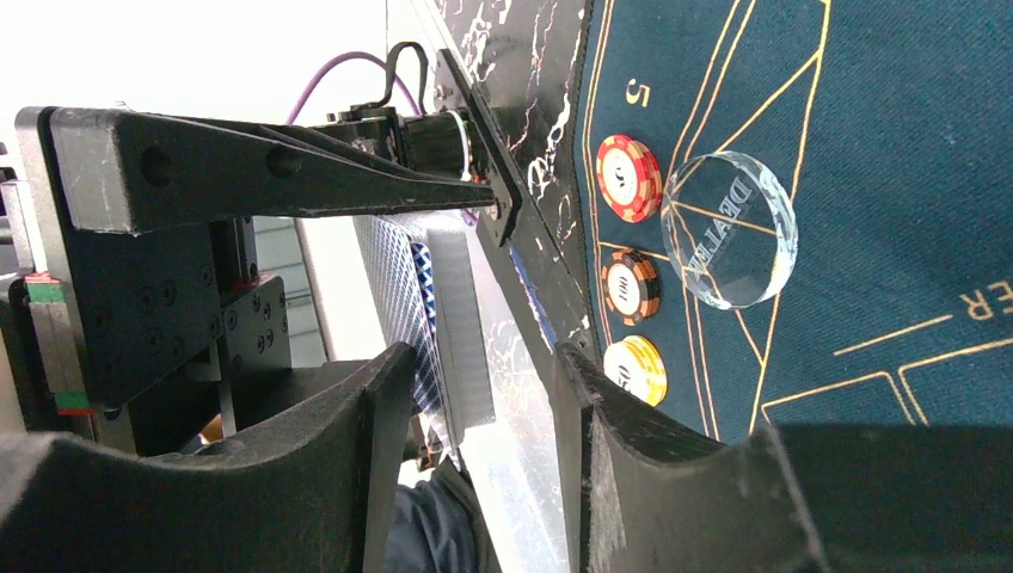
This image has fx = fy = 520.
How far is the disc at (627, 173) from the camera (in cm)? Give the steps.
Physical size: about 4.3 cm
Edges: (615, 135), (643, 219)
Size in the image = sqrt((643 - 615)^2 + (219 - 135)^2) = 89 px
Distance from the camera = focal length * physical size / size in the image = 520 * 4.3 / 89 = 25.1 cm
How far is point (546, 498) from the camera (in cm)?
52.0
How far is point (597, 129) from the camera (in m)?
0.279
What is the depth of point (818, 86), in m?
0.162
